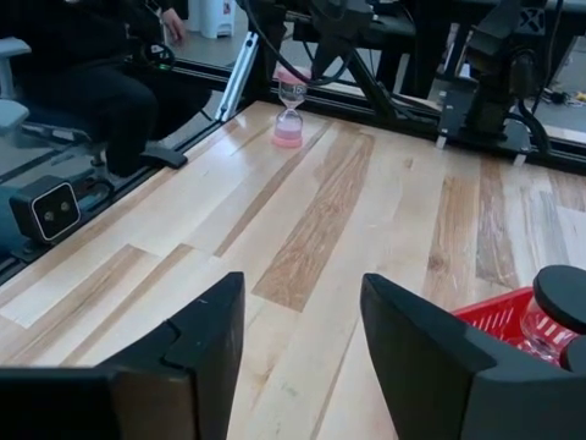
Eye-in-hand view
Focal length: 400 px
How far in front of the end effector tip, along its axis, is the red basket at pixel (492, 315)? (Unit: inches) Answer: 5.3
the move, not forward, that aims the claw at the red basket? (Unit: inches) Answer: right: 5.7; down: 3.9
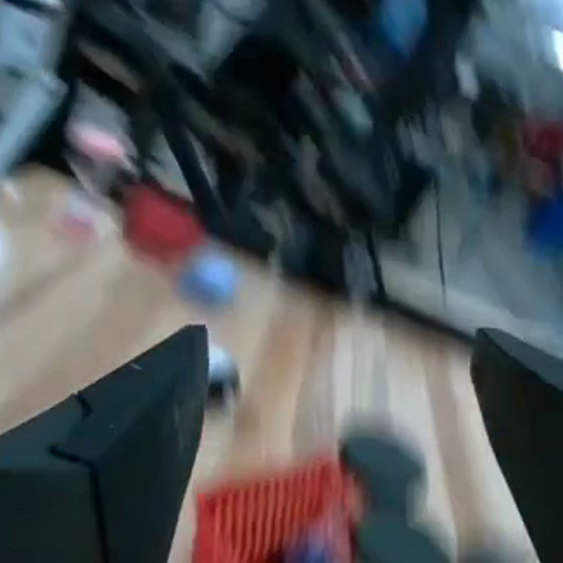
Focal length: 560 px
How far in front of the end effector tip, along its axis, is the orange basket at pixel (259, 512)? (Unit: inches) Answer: 5.1
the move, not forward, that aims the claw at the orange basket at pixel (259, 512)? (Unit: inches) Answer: left: 1.0; down: 6.8
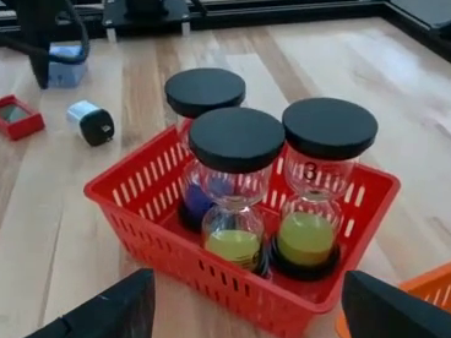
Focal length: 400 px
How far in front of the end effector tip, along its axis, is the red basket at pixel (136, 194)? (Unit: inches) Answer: 6.2
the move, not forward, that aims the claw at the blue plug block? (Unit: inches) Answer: left: 7.0; up: 2.0
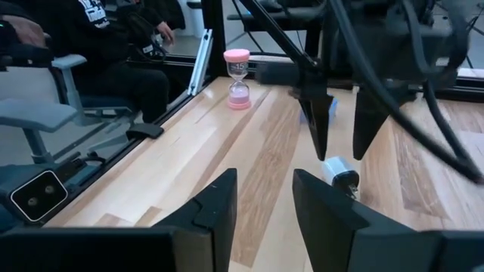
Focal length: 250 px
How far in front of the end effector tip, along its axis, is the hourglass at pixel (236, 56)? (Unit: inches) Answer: 13.1
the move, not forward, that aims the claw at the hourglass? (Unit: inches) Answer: left: 0.8; up: 1.5
